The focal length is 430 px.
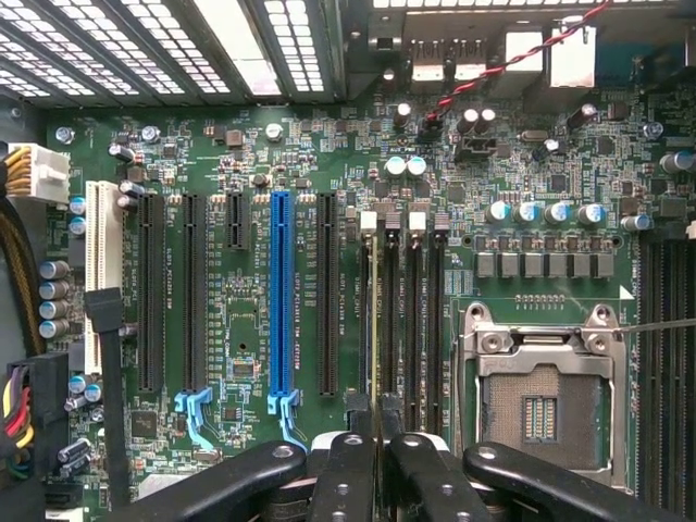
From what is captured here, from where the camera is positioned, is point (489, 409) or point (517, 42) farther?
point (489, 409)

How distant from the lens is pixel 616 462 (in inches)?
7.43

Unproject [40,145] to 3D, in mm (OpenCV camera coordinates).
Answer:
(-148, -58, 204)

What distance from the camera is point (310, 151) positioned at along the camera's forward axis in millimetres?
198

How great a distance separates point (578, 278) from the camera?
0.192 metres

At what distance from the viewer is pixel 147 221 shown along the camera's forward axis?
19.4 cm

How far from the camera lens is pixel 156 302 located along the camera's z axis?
195 mm

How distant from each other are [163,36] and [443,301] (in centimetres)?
14.8

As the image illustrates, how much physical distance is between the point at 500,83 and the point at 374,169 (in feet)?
0.208

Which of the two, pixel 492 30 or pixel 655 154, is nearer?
pixel 492 30

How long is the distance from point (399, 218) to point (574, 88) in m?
0.084

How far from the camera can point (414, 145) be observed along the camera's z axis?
19.6 centimetres

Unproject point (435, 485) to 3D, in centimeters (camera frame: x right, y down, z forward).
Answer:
(1.8, 4.5, 8.7)

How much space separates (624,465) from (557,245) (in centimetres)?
10.3

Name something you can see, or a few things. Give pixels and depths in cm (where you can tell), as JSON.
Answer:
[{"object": "CPU socket", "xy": [537, 402], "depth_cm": 19.0}, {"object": "ram", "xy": [374, 326]}]

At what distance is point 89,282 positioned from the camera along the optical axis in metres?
0.187

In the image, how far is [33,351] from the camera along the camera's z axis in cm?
19.9
